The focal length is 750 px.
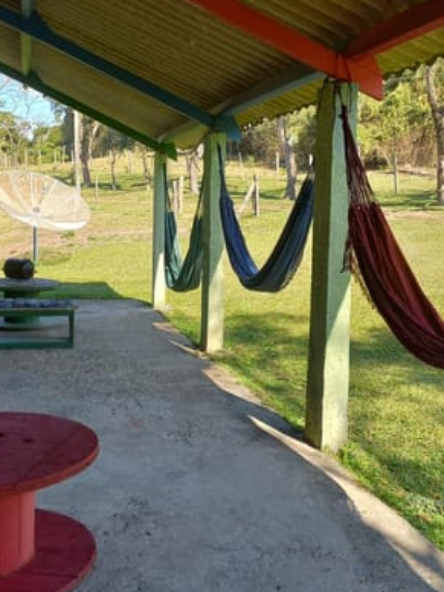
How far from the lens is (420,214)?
1885 cm

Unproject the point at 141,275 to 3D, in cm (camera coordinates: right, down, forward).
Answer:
(-138, -35, 1268)

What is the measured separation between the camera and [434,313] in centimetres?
301

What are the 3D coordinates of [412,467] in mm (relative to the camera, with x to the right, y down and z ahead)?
(1001, 903, 3928)

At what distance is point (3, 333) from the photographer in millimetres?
7178

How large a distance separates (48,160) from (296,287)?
3559 centimetres

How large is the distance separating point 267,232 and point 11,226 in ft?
24.1

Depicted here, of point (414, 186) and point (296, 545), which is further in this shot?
point (414, 186)

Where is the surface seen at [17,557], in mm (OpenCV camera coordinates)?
(-693, 887, 2485)

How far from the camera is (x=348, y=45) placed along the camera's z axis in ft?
11.6

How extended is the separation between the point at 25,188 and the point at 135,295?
6.97 ft

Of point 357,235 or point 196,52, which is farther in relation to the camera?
point 196,52

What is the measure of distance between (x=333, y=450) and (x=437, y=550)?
118 cm

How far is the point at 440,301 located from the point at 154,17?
20.0 ft

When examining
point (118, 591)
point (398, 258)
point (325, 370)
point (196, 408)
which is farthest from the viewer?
point (196, 408)

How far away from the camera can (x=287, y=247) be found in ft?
14.9

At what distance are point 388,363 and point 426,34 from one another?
3745mm

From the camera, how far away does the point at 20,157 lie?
40748 mm

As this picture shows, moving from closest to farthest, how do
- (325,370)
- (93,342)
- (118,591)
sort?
1. (118,591)
2. (325,370)
3. (93,342)

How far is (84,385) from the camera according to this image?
5249 mm

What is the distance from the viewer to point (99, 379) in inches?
215

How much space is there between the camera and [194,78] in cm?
563

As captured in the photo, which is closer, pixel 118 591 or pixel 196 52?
pixel 118 591
